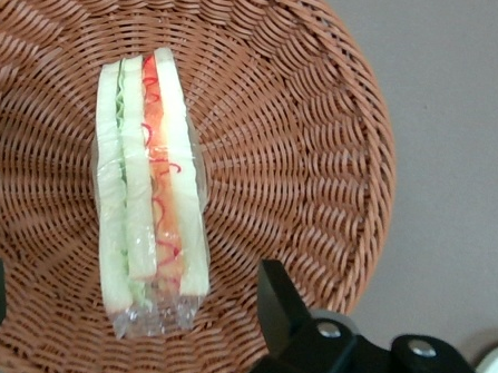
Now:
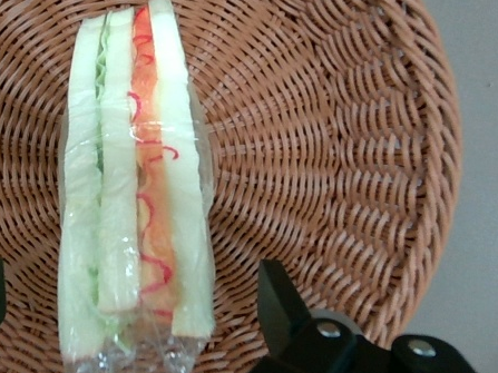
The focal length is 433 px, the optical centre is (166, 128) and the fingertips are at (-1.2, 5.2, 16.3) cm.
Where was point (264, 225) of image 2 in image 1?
[249, 223]
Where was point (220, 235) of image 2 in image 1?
[214, 232]
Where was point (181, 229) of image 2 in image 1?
[184, 221]
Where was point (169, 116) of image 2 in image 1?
[173, 141]
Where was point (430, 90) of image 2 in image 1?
[369, 116]
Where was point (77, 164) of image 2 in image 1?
[107, 177]
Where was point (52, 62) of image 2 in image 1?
[78, 98]
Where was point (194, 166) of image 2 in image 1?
[192, 177]
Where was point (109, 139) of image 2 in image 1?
[130, 159]
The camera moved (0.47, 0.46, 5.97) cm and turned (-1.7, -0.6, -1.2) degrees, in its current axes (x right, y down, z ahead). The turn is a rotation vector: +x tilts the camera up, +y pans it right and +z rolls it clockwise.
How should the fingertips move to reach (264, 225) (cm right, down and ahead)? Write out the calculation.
Same point in image 1: (249, 223)
Lens distortion: small
Corrected for the turn = (249, 223) rotated by (1.7, 0.6, 1.2) degrees = (251, 212)
Shift in x = 251 - 264 = -13 px
Pixels from centre = 251 - 166 = 85 px
Depth = (focal length × move right - pixels from centre × move ahead) / shift = (433 × 0.47 - 85 × 5.97) / (-13) = (203.51 - 507.45) / (-13) = -303.94 / (-13) = 23.4 cm
Right of the camera = (x - centre x) × depth / focal length = (264 - 166) × 23.4 / 433 = 5.3 cm
Down from the camera = (y - centre y) × depth / focal length = (225 - 128) × 23.4 / 433 = 5.2 cm
From the fingertips = (right, down, depth) - fingertips = (5.3, 5.2, 23.4) - (-1.2, 5.2, 16.3) = (6.5, 0.0, 7.1) cm
Is that point where the fingertips would close? no
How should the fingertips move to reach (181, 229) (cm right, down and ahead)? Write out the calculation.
Same point in image 1: (184, 221)
Lens distortion: small
Corrected for the turn = (184, 221) rotated by (1.7, 0.6, 1.2) degrees = (187, 208)
Shift in y = 208 - 229 = -21 px
Pixels from centre = 208 - 128 = 80 px
Depth = (focal length × move down - pixels from centre × move ahead) / shift = (433 × 0.46 - 80 × 5.97) / (-21) = (199.18 - 477.6) / (-21) = -278.42 / (-21) = 13.3 cm
Right of the camera = (x - centre x) × depth / focal length = (181 - 166) × 13.3 / 433 = 0.5 cm
Down from the camera = (y - centre y) × depth / focal length = (229 - 128) × 13.3 / 433 = 3.1 cm
From the fingertips = (right, down, depth) - fingertips = (0.5, 3.1, 13.3) - (-1.2, 5.2, 16.3) = (1.7, -2.1, -3.0) cm
Is that point where the fingertips would close? no
